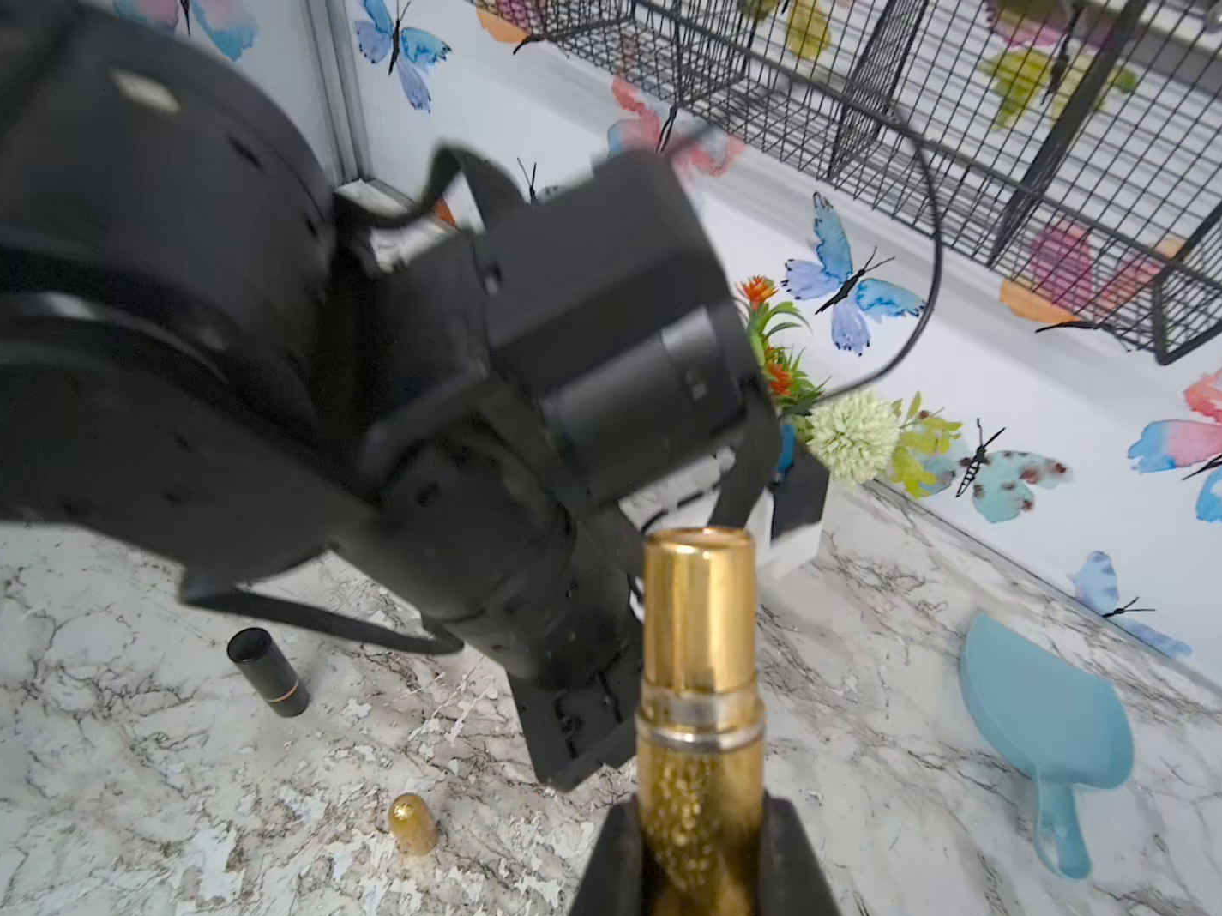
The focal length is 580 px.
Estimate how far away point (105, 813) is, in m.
0.305
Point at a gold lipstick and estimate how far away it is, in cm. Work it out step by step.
Pixel: (701, 705)
Edge pixels: (637, 752), (762, 752)
Apparent size = 762 - 637 = 125 px
Physical size ≈ 1.8 cm
Distance from the camera = focal length · physical size / apparent size = 580 · 1.8 / 125 = 8.4 cm
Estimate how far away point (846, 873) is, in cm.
37.6
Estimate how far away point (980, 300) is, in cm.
49.0
